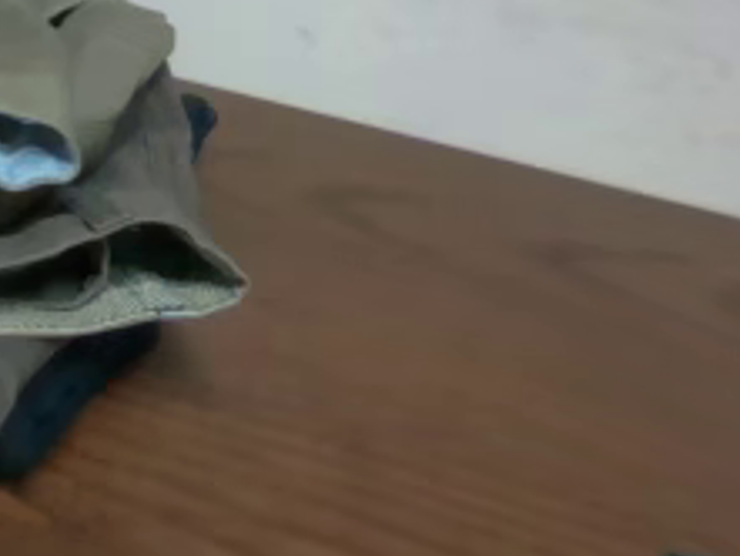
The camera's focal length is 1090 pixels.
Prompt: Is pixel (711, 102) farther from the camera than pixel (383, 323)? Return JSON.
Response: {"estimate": true}

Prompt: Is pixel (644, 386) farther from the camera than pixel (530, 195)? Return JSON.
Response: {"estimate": false}

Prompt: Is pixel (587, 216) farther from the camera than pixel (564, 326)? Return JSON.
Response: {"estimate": true}

